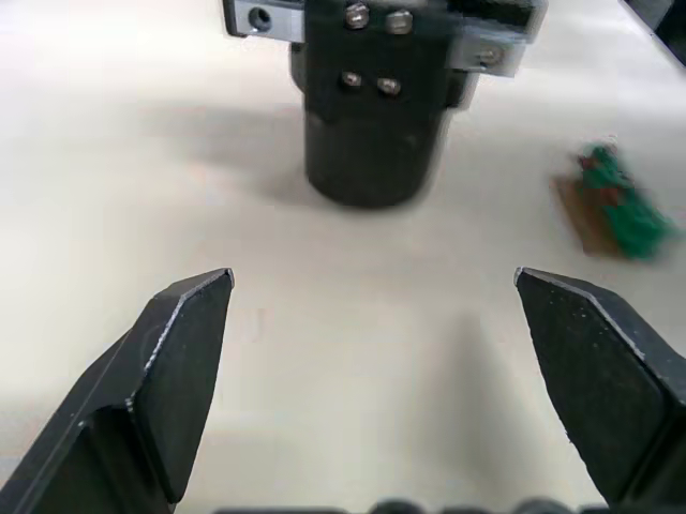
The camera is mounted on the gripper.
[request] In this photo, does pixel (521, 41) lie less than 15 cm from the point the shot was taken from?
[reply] Yes
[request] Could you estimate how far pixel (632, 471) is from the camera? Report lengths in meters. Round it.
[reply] 0.06
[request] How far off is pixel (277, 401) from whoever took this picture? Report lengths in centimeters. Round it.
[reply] 10
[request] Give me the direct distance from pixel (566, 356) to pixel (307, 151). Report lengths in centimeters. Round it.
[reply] 11
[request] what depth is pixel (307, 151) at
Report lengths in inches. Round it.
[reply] 6
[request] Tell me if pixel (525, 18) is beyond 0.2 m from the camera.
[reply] No
